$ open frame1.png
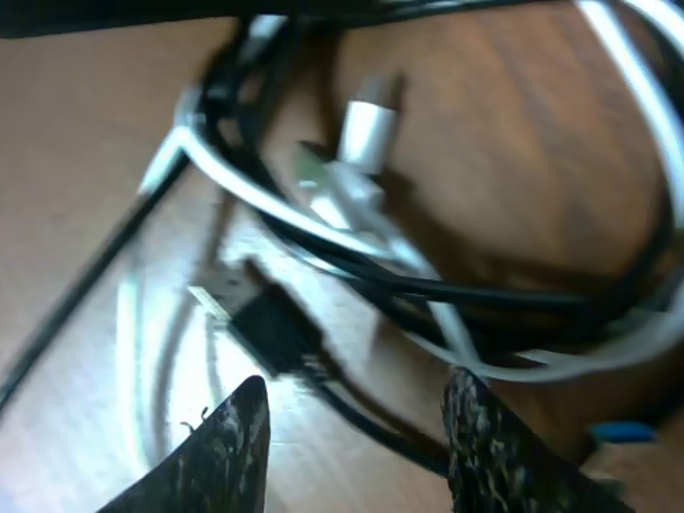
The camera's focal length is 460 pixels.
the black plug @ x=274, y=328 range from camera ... 4.8in
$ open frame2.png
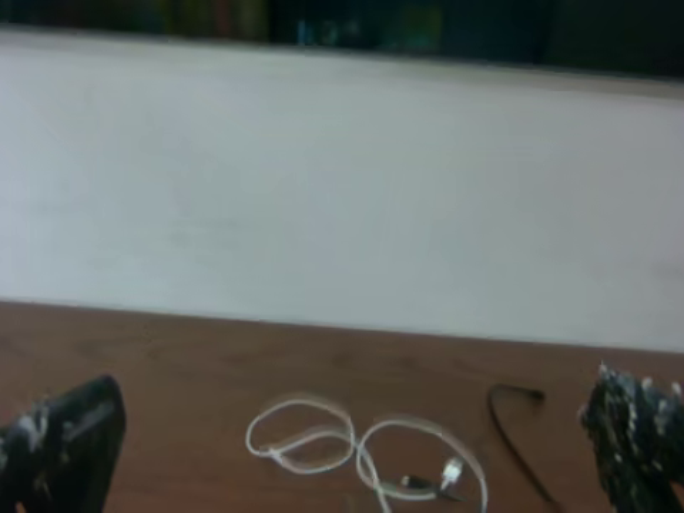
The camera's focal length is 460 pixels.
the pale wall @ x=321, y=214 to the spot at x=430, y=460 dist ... 13.0in
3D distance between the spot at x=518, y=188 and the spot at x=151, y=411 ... 20.4in
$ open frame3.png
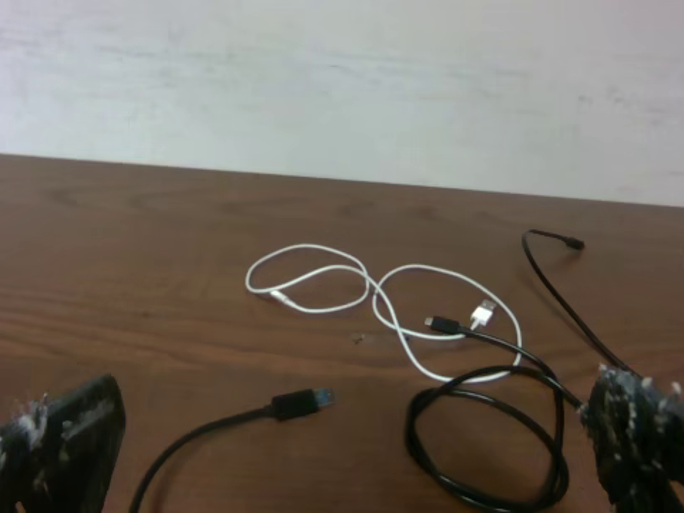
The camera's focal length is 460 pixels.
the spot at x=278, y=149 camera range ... 23.0in
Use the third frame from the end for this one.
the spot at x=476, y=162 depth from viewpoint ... 4.4in
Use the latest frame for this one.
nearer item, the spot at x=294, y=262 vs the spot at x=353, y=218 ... the spot at x=294, y=262
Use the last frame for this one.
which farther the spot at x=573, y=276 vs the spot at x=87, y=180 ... the spot at x=87, y=180
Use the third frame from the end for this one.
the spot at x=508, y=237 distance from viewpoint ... 4.4in
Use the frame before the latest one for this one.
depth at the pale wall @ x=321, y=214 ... 24.8in
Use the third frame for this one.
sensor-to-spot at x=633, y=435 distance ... 2.9in
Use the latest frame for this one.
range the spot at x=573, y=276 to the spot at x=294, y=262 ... 10.7in
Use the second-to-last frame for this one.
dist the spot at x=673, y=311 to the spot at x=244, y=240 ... 24.7in
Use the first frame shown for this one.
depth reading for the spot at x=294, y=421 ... 5.2in
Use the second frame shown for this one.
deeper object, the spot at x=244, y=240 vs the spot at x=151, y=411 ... the spot at x=244, y=240
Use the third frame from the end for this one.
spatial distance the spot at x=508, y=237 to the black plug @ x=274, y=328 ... 2.5in
